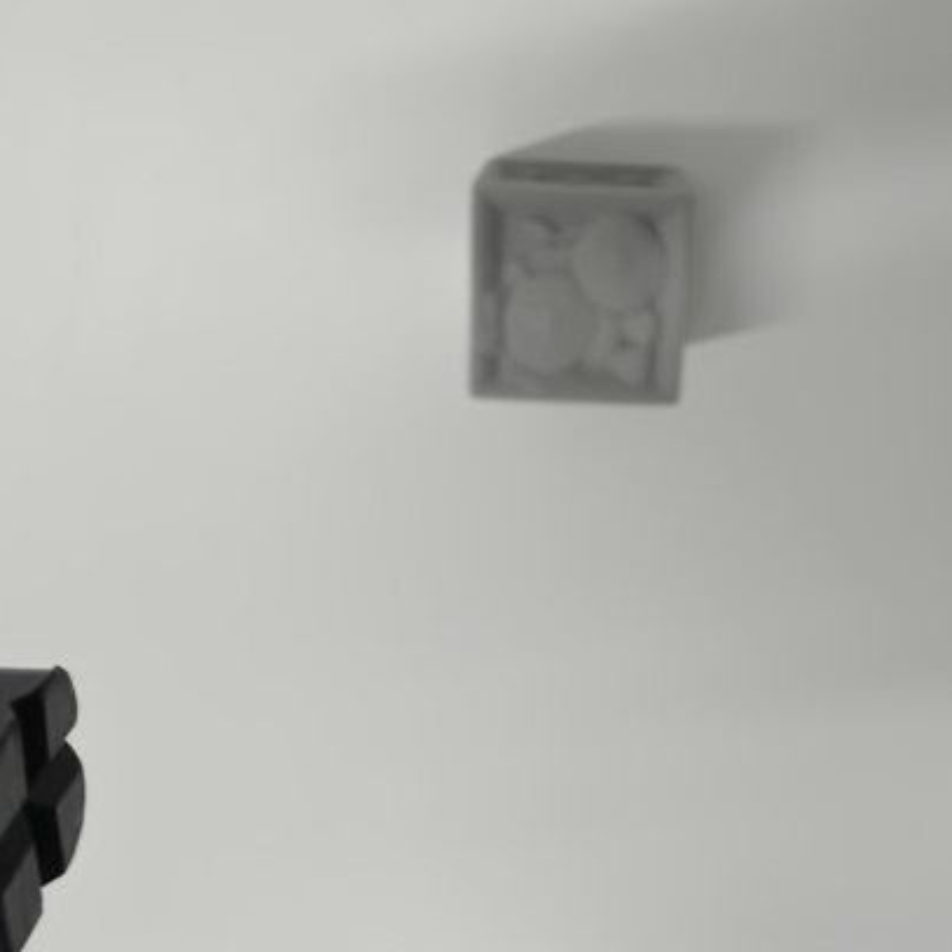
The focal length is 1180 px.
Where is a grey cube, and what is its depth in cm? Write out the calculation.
Location: (583, 244)
Endpoints: (473, 275), (686, 286)
Size in the image = sqrt((686 - 473)**2 + (286 - 275)**2) = 213 px
Actual size ~ 5.2 cm
Distance = focal length * actual size / size in the image = 1180 * 5.2 / 213 = 28.8 cm
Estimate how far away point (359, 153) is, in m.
0.33
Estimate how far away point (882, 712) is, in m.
0.38
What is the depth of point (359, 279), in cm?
34.2
